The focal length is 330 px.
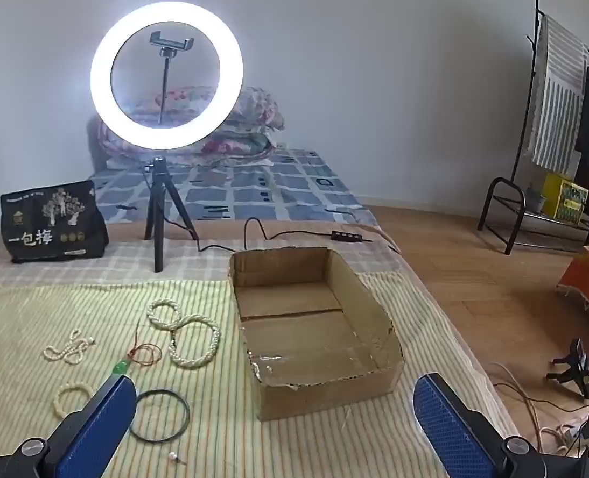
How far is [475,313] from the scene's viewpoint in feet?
3.538

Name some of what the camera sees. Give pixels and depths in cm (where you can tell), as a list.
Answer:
- empty cardboard box (314, 332): 43.5 cm
- clothes rack (578, 137)
- small pearl earring (174, 458): 25.1 cm
- black ring (159, 415)

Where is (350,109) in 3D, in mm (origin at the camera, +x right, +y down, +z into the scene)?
(315, -721, 1729)

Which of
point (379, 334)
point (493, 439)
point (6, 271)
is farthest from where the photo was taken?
point (6, 271)

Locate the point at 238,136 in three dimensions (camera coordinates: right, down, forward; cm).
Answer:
(-21.5, -41.1, 126.1)

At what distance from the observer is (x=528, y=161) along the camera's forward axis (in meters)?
1.530

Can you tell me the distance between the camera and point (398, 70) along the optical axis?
163.5 cm

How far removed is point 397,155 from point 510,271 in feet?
3.016

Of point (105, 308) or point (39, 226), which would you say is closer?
point (105, 308)

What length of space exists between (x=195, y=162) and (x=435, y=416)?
1318mm

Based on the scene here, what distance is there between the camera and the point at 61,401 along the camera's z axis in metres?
0.277

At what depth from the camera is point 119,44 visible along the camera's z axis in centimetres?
41.6

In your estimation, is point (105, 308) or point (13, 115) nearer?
point (105, 308)

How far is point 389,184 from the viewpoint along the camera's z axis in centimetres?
195.5

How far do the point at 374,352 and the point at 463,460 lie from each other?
34.5cm

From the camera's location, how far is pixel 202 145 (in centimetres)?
125.0

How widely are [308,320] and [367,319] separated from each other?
3.32 inches

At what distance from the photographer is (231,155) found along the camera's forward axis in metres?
1.291
